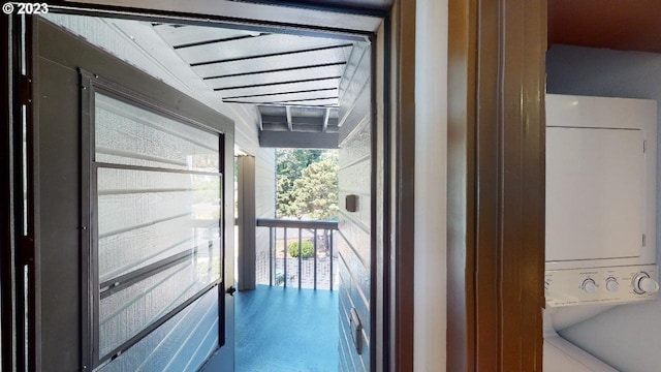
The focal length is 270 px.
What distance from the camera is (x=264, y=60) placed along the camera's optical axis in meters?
1.52

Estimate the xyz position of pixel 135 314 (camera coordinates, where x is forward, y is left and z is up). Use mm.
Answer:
(1154, 846, -559)

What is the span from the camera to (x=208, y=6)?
711 mm

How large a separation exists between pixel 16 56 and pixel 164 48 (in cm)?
90

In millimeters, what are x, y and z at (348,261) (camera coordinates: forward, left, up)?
(1306, -89, -373)

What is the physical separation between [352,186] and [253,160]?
126 inches

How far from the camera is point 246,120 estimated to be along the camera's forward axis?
3.66 m

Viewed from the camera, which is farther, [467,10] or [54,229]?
[54,229]

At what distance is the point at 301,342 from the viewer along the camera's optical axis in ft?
8.57

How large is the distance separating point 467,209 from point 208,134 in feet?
5.47

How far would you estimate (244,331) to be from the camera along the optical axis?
279cm

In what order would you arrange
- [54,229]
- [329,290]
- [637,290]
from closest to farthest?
[54,229] → [637,290] → [329,290]

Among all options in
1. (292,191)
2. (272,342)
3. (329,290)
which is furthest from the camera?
(292,191)

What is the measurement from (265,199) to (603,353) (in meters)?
4.88

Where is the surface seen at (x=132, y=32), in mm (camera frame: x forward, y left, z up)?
(1264, 941, 730)

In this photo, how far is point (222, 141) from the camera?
74.4 inches

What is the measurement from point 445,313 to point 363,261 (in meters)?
0.42

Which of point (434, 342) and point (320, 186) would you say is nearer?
point (434, 342)

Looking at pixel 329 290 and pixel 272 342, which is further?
pixel 329 290

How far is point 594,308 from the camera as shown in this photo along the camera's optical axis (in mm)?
1188

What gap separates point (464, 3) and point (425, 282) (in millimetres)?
570

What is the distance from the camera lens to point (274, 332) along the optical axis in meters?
2.79

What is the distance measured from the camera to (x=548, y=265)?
931 millimetres
